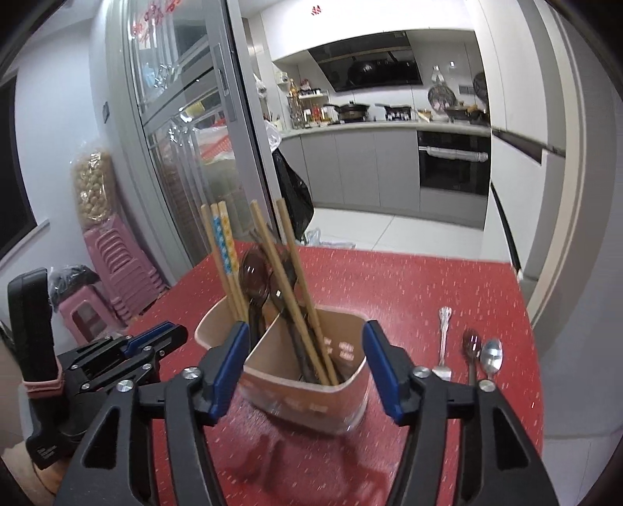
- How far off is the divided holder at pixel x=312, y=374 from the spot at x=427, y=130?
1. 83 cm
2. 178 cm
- 2.
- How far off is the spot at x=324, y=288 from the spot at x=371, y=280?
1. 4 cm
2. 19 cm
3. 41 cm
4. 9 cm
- 4.
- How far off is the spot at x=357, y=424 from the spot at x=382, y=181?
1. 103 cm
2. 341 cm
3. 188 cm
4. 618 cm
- 3.
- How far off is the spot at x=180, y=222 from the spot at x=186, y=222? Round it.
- 4 cm
